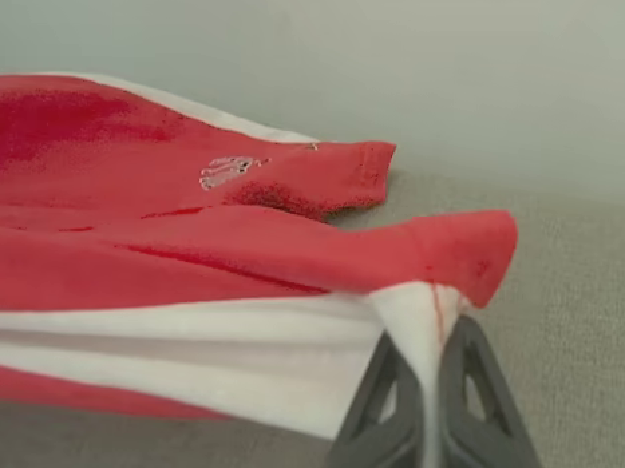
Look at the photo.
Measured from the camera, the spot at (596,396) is 9.0 inches away.
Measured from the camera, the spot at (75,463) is 9.5 inches away.
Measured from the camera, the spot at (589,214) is 12.6 inches away.
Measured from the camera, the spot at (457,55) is 18.6 inches away.
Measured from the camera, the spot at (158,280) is 5.1 inches away.
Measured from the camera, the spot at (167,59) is 22.2 inches away.
